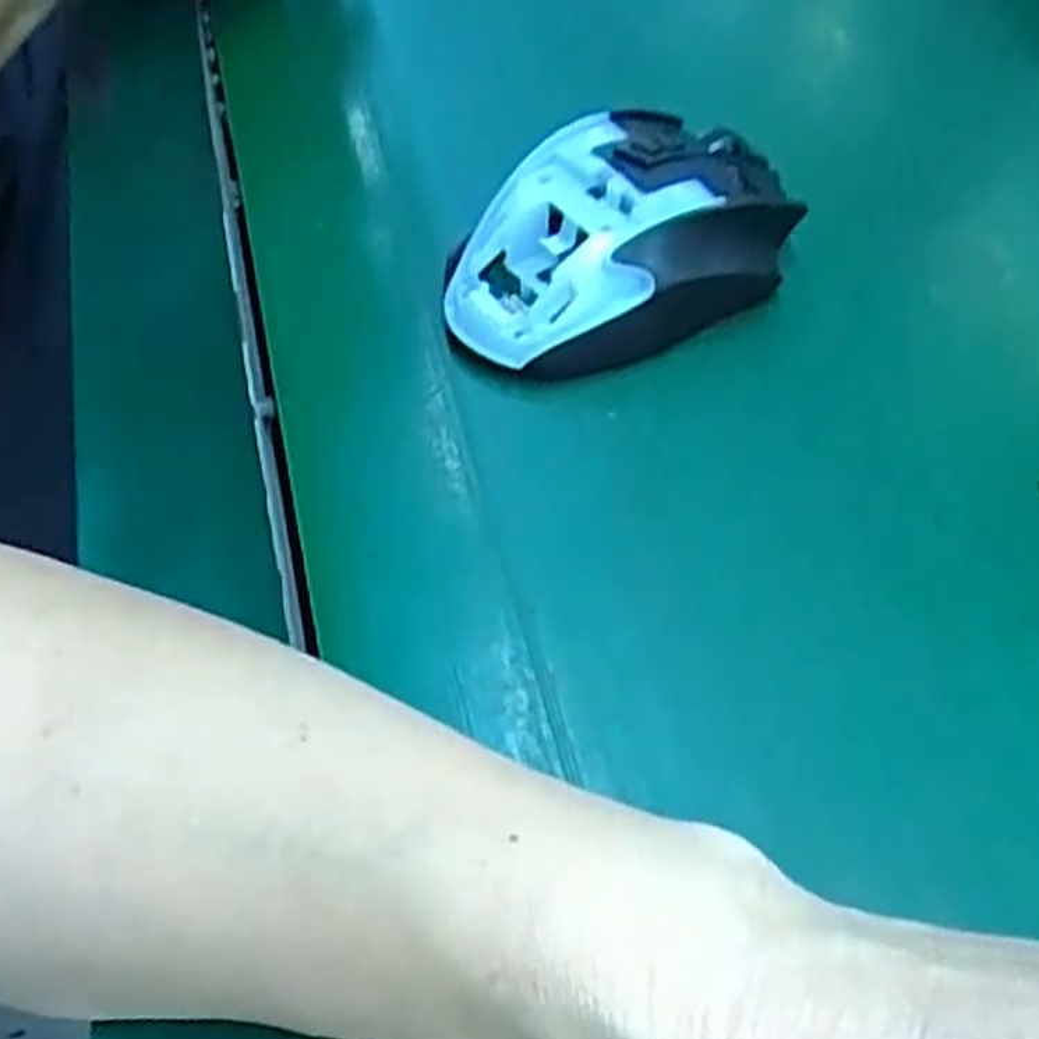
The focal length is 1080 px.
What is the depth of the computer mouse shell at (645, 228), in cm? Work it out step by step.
Endpoints: (444, 322), (770, 164)
Actual span: about 10.7 cm
Span in the image = sqrt((770 - 444)^2 + (322 - 164)^2) = 362 px
Distance from the camera = focal length * actual span / span in the image = 1080 * 10.7 / 362 = 31.9 cm
